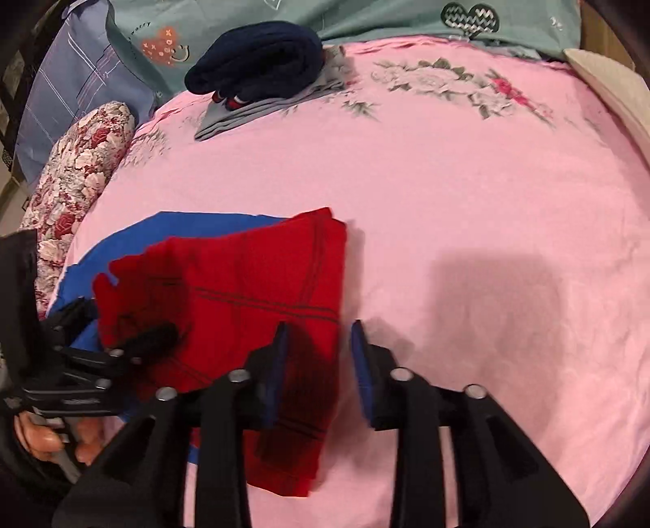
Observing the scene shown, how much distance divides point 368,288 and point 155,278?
155 millimetres

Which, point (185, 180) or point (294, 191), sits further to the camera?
point (185, 180)

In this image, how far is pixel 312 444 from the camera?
0.098 meters

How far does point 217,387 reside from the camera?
0.225ft

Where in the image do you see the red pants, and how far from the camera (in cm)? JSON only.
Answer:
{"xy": [252, 293], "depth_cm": 14.0}

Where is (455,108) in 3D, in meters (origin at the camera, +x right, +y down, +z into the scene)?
(0.153, -0.180, 0.215)

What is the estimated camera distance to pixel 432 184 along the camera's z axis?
17.2 cm

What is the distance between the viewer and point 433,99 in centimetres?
23.1

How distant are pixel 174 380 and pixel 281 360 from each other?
0.099 meters

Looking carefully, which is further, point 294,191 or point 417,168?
point 294,191

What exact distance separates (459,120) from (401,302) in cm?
21.2

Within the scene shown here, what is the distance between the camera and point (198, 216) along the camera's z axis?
217 mm

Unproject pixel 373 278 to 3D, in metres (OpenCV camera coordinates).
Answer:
(0.031, 0.008, 0.148)

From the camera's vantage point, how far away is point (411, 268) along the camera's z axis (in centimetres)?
14.4

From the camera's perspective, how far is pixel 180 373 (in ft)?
0.442

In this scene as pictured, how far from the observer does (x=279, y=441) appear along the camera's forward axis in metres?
0.098

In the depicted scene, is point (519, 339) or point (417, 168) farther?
point (417, 168)

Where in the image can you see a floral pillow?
(77, 174)

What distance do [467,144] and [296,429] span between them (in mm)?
256
